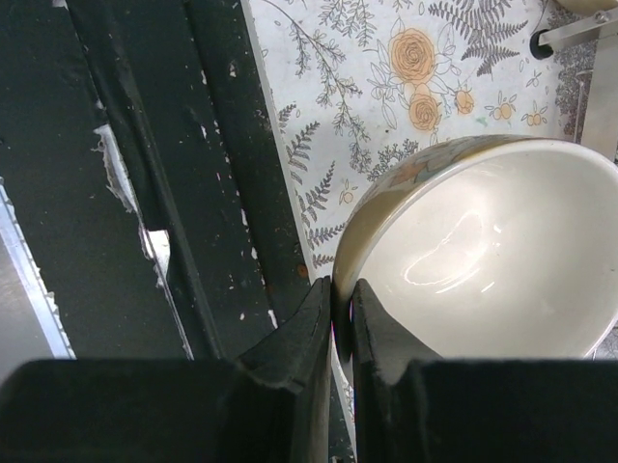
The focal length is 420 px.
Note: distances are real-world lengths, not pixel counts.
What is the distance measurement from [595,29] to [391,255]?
0.27m

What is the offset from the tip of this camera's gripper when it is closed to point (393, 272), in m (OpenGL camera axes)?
(0.023, 0.003, -0.024)

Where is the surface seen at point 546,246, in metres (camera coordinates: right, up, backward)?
(0.098, -0.006, -0.164)

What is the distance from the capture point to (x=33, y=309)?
0.24 metres

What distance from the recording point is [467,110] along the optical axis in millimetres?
326

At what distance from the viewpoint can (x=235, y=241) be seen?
0.913 feet

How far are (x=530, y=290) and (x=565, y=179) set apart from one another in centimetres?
5.7

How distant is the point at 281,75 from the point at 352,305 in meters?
0.20

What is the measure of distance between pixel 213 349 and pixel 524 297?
7.72 inches

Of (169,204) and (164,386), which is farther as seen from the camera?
(169,204)

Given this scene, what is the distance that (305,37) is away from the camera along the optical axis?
0.916ft

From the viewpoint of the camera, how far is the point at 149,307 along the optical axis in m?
0.26

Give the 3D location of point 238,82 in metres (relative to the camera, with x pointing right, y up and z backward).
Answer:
(-0.044, 0.094, -0.269)

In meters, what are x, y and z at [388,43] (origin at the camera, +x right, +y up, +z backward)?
(0.058, 0.136, -0.298)

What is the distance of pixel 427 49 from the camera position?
308 mm

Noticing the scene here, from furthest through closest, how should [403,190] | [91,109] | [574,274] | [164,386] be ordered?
[91,109] → [574,274] → [403,190] → [164,386]

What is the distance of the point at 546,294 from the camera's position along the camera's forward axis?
169mm

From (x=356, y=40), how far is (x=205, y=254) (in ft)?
0.59

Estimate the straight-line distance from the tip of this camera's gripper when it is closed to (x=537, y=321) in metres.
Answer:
0.09

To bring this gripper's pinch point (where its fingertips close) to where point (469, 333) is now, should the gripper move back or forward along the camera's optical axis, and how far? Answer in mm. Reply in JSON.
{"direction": "forward", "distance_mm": 29}

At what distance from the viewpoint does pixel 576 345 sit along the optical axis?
158mm

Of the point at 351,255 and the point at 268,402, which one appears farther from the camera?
the point at 351,255

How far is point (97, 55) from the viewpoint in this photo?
24.2cm

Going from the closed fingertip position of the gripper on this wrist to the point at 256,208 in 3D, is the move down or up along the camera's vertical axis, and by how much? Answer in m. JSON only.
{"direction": "up", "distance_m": 0.035}

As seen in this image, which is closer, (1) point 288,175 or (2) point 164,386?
(2) point 164,386

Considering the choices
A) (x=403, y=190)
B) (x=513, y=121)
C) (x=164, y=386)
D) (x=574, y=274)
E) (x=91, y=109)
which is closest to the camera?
(x=164, y=386)

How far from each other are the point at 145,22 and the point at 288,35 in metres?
0.09
